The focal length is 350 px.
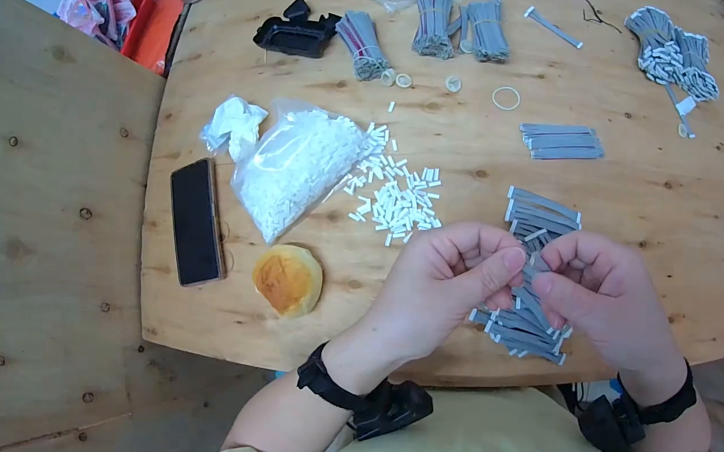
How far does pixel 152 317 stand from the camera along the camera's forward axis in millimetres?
458

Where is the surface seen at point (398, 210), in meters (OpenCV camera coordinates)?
(0.039, -0.017, 0.383)

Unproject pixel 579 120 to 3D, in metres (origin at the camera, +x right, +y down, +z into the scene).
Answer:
(0.258, -0.128, 0.348)

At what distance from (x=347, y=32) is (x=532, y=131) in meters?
0.254

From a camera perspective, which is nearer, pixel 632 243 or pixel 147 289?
pixel 632 243

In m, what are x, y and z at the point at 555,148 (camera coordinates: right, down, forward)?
(0.218, -0.089, 0.348)

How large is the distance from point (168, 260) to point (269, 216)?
7.69 inches

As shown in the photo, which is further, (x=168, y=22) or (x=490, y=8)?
(x=168, y=22)

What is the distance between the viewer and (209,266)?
416mm

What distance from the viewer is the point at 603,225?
331 millimetres

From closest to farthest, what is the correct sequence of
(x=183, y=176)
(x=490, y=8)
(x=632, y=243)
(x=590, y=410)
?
(x=590, y=410), (x=632, y=243), (x=490, y=8), (x=183, y=176)

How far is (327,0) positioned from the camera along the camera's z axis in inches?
17.19

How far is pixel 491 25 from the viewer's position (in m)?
0.353

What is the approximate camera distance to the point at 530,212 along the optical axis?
0.348 metres

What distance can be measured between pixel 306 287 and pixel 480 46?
1.123 feet

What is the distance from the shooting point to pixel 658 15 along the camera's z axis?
287 mm

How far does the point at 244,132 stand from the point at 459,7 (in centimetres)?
32.7

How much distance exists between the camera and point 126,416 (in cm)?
39.8

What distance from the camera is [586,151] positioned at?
1.124 ft

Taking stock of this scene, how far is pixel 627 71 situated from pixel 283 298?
523mm

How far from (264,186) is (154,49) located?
40.5cm

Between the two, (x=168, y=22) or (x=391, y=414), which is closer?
(x=391, y=414)

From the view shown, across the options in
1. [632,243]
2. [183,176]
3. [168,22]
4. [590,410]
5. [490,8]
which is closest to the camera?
[590,410]
